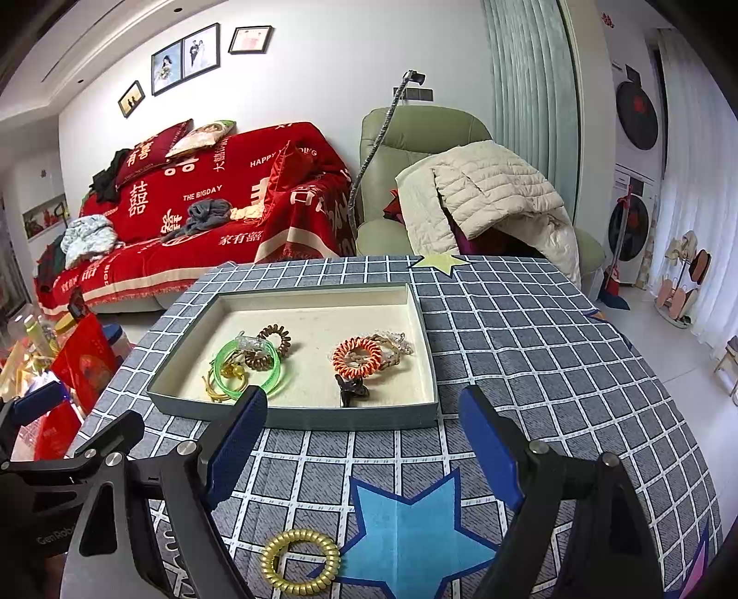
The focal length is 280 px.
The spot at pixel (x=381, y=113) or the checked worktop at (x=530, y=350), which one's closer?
The checked worktop at (x=530, y=350).
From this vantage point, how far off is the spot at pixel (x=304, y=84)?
53.8 inches.
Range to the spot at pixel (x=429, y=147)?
46.6 inches.
